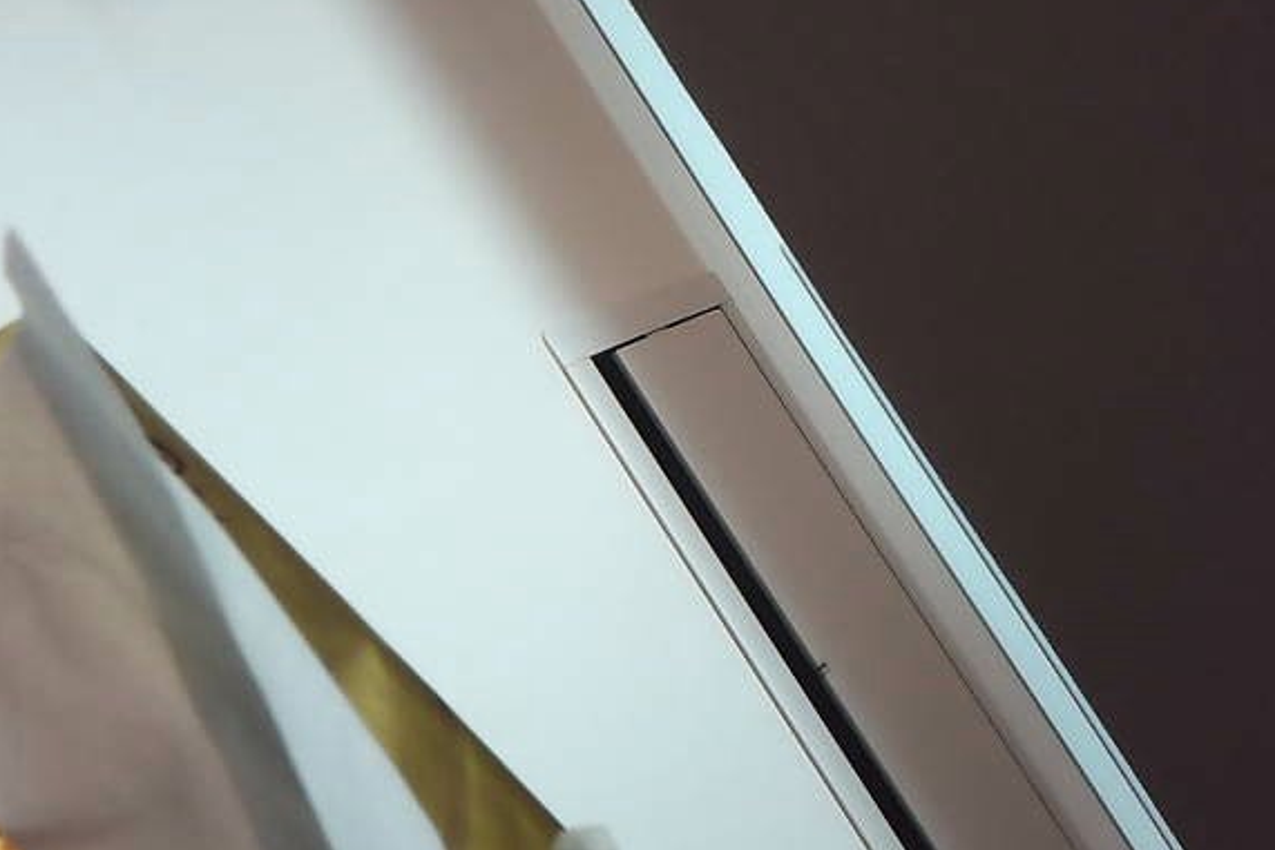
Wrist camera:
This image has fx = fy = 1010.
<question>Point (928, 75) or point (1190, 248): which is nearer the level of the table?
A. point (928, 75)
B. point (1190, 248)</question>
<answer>A.</answer>
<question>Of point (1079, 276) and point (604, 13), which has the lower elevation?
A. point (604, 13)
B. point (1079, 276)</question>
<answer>A.</answer>
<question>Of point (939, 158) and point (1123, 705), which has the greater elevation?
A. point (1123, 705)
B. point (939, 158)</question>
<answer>B.</answer>
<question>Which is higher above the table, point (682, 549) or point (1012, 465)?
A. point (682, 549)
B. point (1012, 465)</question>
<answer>B.</answer>
